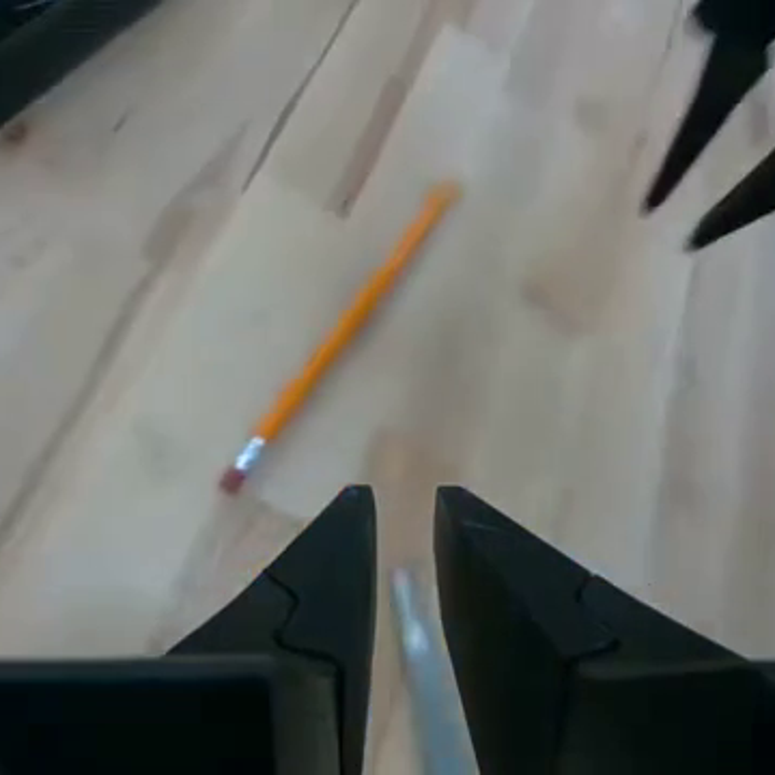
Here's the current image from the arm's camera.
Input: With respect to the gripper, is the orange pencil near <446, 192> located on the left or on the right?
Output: right
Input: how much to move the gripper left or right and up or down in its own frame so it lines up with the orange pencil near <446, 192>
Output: 44 millimetres to the right / 29 millimetres up
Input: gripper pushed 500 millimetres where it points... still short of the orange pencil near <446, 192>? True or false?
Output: false
